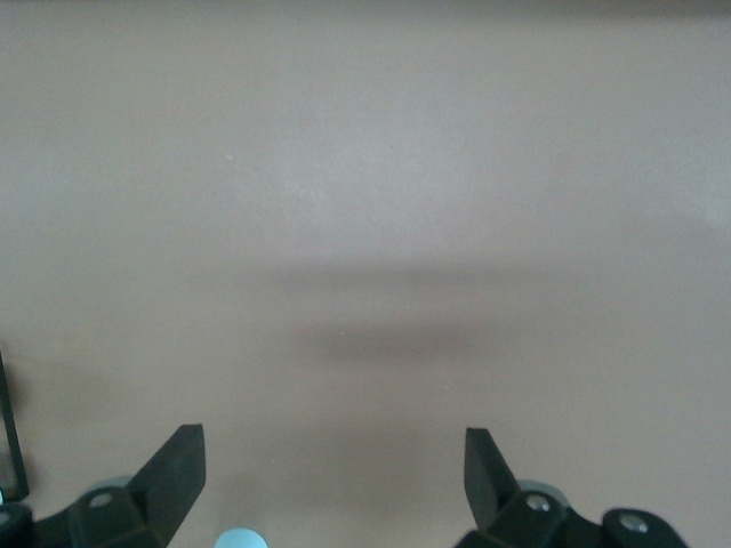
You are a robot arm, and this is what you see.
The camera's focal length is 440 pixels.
need distance the surface at (x=559, y=421) to the surface at (x=524, y=391)
A rough figure will do. Spell it out.
Six centimetres.
What distance is the surface at (x=559, y=421) from the camera at? A rough figure will do. Spell it out.
Fifty-nine centimetres.
Estimate depth: the surface at (x=524, y=391). A rough figure will do. Spell it out.
Fifty-eight centimetres.
Depth reading at the surface at (x=186, y=319)? A rough figure will do. Spell it out.
Fifty-seven centimetres.
Determine the distance from the surface at (x=456, y=120) to the surface at (x=33, y=106). A rough figure will do. Spell it out.
Fifty-two centimetres.
What is the true 3D distance from the surface at (x=594, y=357) to the surface at (x=186, y=319)? A rough figure will do. Spell it out.
Fifty-three centimetres.
Quick one: depth of the surface at (x=34, y=171)? A rough figure will do. Spell it out.
Fifty-five centimetres.
